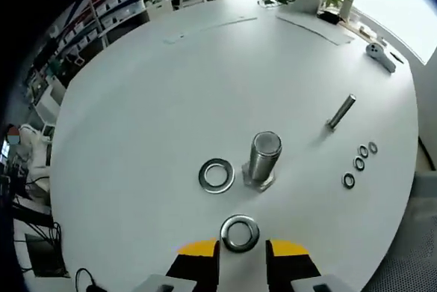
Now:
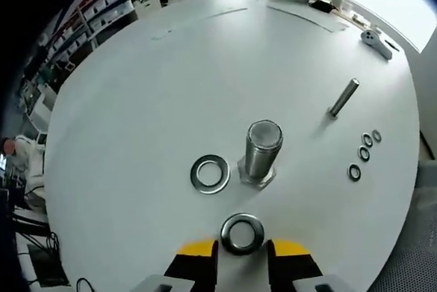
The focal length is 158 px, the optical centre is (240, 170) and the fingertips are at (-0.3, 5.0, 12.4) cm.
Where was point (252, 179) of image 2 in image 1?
[254, 182]
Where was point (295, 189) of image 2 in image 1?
[292, 194]
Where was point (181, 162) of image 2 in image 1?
[191, 164]
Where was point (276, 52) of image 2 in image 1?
[283, 64]
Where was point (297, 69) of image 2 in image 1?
[302, 82]
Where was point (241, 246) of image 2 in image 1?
[238, 245]
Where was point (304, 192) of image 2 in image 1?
[300, 196]
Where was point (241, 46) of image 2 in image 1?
[250, 56]
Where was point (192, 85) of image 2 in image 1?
[203, 93]
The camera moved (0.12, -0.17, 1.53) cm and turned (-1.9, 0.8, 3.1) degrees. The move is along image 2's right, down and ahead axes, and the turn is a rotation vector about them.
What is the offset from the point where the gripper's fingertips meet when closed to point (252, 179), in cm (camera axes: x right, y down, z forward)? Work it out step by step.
Match in image 1: (254, 182)
Lens distortion: small
Without the rotation = (254, 182) rotated by (1.9, -0.8, -3.1) degrees = (252, 176)
Shift in y = 176 - 179 = -3 px, too small to triangulate
Depth by eye ≈ 13.2 cm
Right of the camera = (x - centre x) * depth / focal length = (252 - 240) * 13.2 / 158 = 1.0 cm
Down from the camera = (y - centre y) * depth / focal length = (179 - 170) * 13.2 / 158 = 0.8 cm
Offset = (right, down, depth) - fingertips = (1.0, 0.8, 13.2) - (-0.3, 5.0, 12.4) = (1.3, -4.2, 0.8) cm
Between the fingers? no
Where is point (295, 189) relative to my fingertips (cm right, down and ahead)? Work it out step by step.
Match in image 1: (292, 194)
Lens distortion: small
Without the rotation = (292, 194) rotated by (1.9, -0.8, -3.1) degrees = (290, 186)
Shift in x = 290 - 295 = -5 px, too small to triangulate
Depth by eye ≈ 13.7 cm
Right of the camera ≈ 5.0 cm
Down from the camera ≈ 1.8 cm
Offset = (right, down, depth) - fingertips = (5.0, 1.8, 13.7) - (-0.3, 5.0, 12.4) = (5.3, -3.2, 1.3) cm
Between the fingers? no
